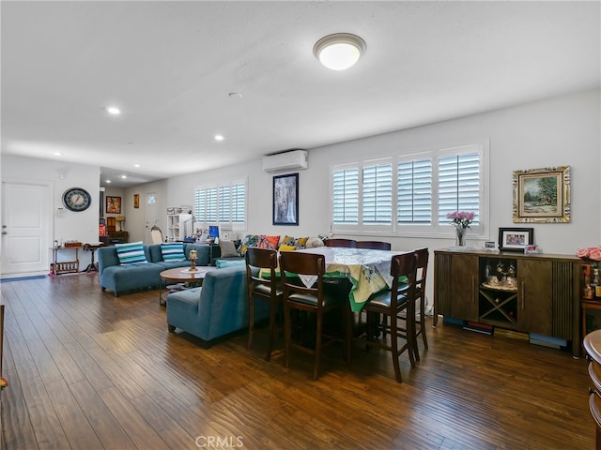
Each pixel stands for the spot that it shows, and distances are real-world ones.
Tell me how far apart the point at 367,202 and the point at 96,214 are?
22.1ft

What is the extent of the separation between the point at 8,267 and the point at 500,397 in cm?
870

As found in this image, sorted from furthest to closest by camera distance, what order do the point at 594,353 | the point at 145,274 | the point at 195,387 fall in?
the point at 145,274 > the point at 195,387 > the point at 594,353

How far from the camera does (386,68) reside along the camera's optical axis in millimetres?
2607

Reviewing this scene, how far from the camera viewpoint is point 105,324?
3.49 m

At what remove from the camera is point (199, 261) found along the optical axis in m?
6.21

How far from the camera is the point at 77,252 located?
702 centimetres

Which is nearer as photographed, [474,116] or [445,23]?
[445,23]

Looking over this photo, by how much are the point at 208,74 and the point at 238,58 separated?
1.45ft

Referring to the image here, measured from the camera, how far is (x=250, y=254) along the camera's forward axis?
2.69 m

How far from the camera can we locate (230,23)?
2.03 meters

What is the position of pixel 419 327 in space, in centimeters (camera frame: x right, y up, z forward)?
(139, -120, 346)

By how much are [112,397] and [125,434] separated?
1.53ft

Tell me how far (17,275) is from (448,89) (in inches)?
342

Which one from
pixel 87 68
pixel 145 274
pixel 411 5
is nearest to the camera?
pixel 411 5

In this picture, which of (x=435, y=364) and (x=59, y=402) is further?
(x=435, y=364)

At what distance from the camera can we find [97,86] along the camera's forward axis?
9.77ft

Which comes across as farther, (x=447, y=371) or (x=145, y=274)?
(x=145, y=274)

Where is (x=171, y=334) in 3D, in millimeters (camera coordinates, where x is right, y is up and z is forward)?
(-1400, -1186, 3217)

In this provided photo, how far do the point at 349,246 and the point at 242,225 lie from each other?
3.58 metres

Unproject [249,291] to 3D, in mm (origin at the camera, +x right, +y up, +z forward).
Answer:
(-481, -622, 2787)

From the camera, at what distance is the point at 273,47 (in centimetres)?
230

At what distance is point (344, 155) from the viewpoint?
4.95m
